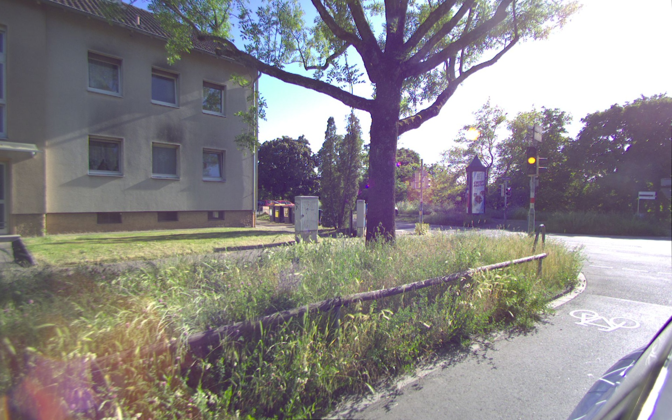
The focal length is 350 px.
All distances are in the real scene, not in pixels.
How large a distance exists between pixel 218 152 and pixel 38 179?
640cm

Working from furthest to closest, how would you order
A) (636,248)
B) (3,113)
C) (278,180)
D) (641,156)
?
(278,180), (641,156), (636,248), (3,113)

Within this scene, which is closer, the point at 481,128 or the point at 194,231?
the point at 194,231

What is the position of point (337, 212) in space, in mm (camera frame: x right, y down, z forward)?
(305, 300, 16540)

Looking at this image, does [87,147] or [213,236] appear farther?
[87,147]

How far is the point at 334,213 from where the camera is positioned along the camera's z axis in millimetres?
16005

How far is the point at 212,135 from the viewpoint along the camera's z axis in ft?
48.9

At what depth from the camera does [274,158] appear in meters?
53.6

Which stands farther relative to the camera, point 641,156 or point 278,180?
point 278,180

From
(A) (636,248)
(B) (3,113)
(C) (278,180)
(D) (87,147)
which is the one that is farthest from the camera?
(C) (278,180)

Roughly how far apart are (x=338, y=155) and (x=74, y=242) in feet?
34.5

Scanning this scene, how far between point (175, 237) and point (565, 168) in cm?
3962

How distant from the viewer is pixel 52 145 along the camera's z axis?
11.2m

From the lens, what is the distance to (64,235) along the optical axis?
1066 centimetres

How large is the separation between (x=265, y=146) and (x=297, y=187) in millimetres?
8314

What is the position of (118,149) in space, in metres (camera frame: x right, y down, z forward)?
(-7.87, -2.00, 12.81)

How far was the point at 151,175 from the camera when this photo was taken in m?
13.3

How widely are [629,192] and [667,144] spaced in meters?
5.06

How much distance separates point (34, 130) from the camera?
10712 millimetres

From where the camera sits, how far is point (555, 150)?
33.9 meters

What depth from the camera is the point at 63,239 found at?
9398 mm

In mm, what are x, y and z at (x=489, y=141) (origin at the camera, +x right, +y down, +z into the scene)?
(18058, -7112, 39674)

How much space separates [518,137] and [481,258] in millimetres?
34388
